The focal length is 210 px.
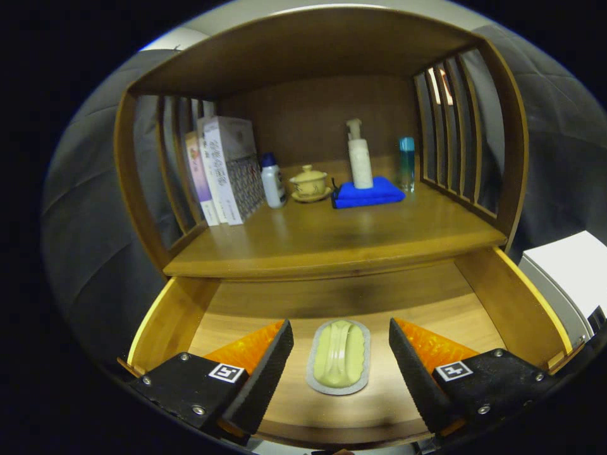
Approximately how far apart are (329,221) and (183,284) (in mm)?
278

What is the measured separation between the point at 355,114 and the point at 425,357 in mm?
559

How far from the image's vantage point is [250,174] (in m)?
0.47

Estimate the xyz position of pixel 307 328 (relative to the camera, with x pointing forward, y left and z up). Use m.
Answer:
(0.260, 0.000, -0.163)

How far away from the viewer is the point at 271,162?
0.43 meters

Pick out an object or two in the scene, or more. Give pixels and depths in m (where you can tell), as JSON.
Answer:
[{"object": "drawer", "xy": [517, 303]}, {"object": "green soap dish", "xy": [339, 357]}, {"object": "countertop", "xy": [333, 244], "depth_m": 0.276}]

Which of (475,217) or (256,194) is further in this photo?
(256,194)

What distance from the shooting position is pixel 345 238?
0.28m

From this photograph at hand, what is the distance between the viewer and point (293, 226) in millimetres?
356

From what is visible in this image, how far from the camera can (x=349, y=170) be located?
0.52 m

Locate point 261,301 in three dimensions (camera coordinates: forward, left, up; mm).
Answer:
(328, 76, -142)

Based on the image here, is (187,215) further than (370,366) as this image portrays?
Yes

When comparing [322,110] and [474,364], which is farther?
[322,110]

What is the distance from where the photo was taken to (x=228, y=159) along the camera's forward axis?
37.6 centimetres

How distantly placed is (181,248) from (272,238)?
0.624ft

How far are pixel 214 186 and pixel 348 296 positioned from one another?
354 millimetres

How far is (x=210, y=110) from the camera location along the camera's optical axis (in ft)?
1.43

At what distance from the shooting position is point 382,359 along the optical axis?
0.615 feet
